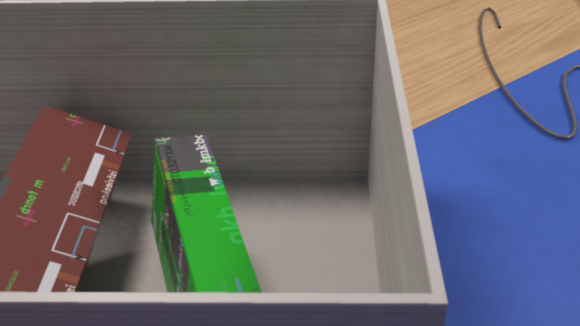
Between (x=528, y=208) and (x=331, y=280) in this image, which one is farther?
(x=528, y=208)

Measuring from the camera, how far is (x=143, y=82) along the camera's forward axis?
0.565m

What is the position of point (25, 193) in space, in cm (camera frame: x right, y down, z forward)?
(-17.6, 2.0, 47.2)

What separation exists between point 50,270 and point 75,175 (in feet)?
0.300

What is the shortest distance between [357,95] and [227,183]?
138 millimetres

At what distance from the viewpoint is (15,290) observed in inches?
16.21

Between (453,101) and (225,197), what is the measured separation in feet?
1.145

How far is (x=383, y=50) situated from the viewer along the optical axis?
1.572ft

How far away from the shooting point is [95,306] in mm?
288

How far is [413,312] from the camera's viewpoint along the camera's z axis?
11.23 inches

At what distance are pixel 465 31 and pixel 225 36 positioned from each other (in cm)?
40.5

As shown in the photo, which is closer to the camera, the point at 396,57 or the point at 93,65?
the point at 396,57

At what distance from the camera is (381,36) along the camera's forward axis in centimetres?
49.4

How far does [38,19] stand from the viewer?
0.535 m

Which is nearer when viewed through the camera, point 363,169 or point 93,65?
point 93,65

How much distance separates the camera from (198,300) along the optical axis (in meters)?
0.286

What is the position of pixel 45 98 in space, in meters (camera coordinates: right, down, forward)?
(-0.198, -0.053, 0.576)
